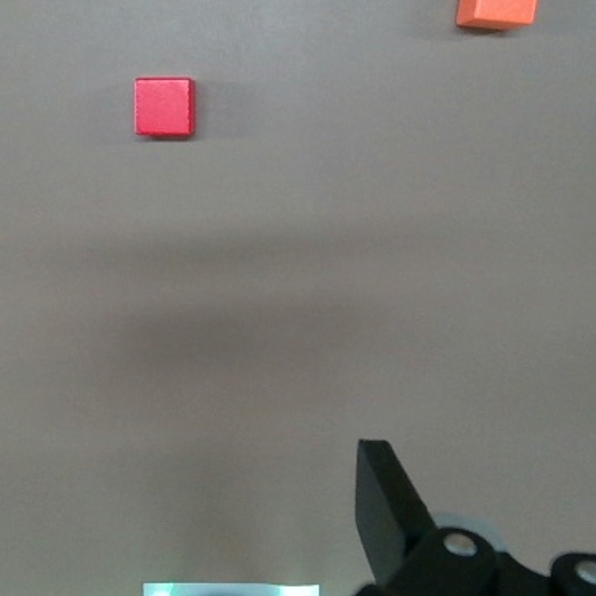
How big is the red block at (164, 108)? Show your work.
Real size ≈ 5.1 cm
Endpoints: (135, 108), (194, 108)
Size in the image = 194 - 135 = 59 px
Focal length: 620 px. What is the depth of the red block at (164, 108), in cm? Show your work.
Depth = focal length * real size / size in the image = 620 * 5.1 / 59 = 53.6 cm
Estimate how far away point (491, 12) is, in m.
0.51
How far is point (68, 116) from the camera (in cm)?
58.9
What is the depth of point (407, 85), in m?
0.57
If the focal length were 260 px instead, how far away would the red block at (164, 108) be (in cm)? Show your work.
Depth = focal length * real size / size in the image = 260 * 5.1 / 59 = 22.5 cm
